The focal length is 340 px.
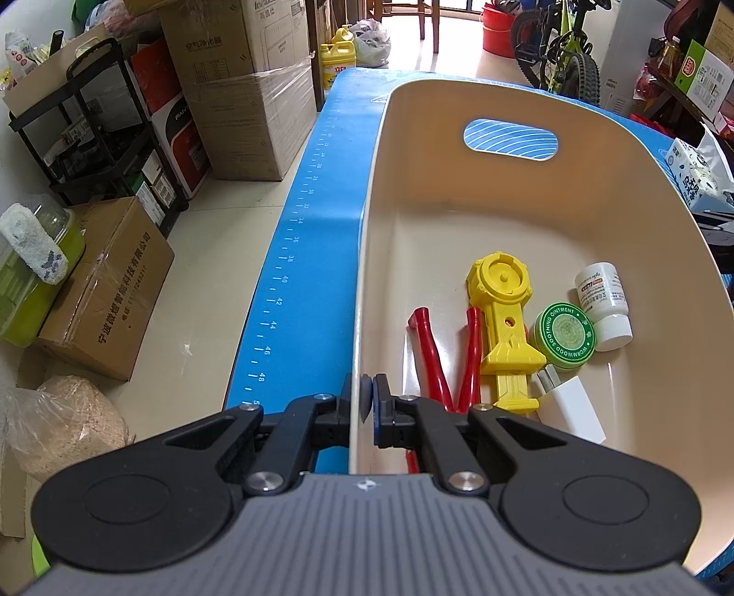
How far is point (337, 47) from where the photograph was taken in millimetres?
1090

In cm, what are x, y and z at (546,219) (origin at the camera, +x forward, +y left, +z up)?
(27.2, -16.0, 7.3)

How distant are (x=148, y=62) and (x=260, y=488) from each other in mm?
969

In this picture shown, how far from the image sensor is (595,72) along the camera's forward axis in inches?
18.82

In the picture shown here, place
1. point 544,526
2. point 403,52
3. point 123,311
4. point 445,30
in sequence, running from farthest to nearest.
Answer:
point 445,30 > point 403,52 > point 123,311 > point 544,526

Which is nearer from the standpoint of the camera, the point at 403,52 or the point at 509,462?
the point at 509,462

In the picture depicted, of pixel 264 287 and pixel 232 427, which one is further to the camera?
pixel 264 287

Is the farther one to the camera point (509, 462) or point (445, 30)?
point (445, 30)

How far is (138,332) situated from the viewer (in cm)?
69.1

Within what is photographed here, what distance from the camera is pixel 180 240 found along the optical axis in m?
0.873

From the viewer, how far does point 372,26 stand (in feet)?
4.256

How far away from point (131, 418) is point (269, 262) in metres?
0.657

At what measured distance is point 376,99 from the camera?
1.297 ft

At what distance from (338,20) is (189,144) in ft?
3.720

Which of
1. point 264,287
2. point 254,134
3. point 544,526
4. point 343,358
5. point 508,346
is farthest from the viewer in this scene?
point 254,134

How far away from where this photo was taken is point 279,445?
69 millimetres

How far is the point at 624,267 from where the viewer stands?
8.41 inches

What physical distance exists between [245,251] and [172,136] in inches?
16.54

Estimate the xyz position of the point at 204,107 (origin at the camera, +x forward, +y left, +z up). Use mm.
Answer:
(750, 446, 526)

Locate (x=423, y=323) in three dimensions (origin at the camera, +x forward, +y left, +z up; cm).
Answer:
(21.8, -3.5, -1.5)

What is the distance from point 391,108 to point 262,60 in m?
0.720

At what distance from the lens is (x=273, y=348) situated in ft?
0.751

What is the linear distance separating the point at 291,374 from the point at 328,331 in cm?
3.9
